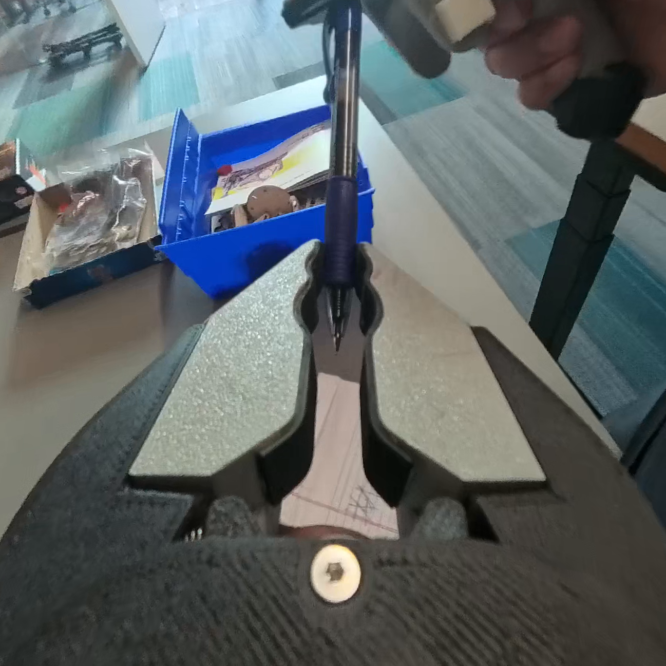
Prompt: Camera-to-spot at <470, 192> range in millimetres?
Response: 1532

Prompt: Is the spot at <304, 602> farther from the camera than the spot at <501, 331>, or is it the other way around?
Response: spot at <501, 331>

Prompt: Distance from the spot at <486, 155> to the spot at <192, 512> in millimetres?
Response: 1866

